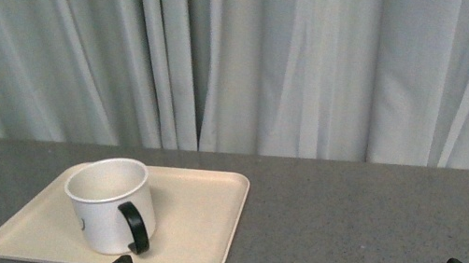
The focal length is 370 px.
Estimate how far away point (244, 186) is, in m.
0.562
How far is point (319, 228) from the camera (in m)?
0.479
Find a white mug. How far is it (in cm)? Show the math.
Location: (128, 225)
Endpoints: (76, 213), (151, 202)
Size in pixels = sqrt((151 - 76)^2 + (213 - 202)^2) = 76 px
Physical size ≈ 8.2 cm
Depth = focal length * physical size / size in pixels = 370 * 8.2 / 76 = 39.9 cm
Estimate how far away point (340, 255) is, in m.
0.437
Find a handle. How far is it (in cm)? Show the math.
Location: (140, 245)
Endpoints: (127, 201), (141, 252)
Size in pixels = sqrt((141 - 127)^2 + (252 - 201)^2) = 53 px
Physical size ≈ 5.9 cm
Depth = focal length * physical size / size in pixels = 370 * 5.9 / 53 = 41.2 cm
